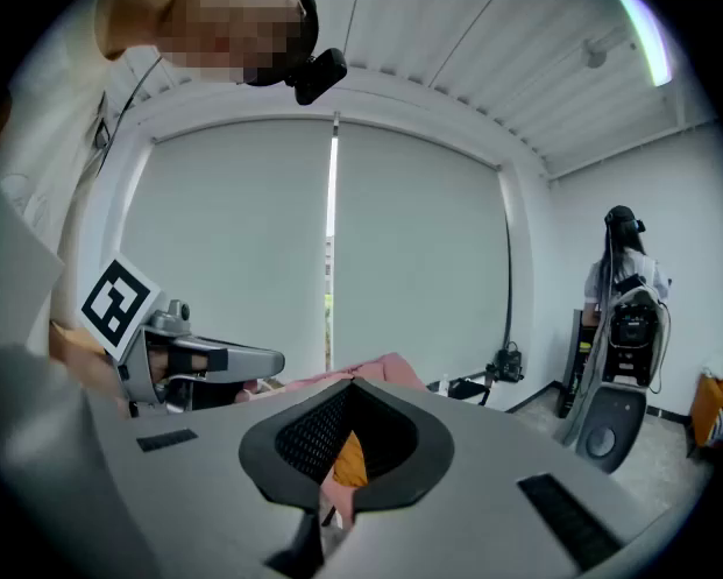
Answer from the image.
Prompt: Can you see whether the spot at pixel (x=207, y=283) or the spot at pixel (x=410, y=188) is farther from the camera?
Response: the spot at pixel (x=410, y=188)

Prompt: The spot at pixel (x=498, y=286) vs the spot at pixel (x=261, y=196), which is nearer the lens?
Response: the spot at pixel (x=261, y=196)

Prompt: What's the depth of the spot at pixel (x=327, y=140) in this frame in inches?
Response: ~40.4 in

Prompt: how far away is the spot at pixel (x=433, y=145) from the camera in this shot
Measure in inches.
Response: ~48.1 in

